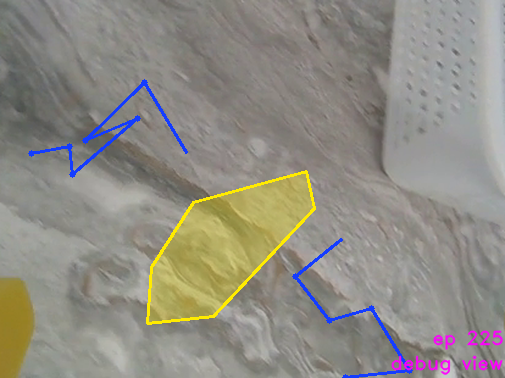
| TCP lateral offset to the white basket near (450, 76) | 0.088 meters right |
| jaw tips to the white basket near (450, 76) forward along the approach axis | 0.149 meters |
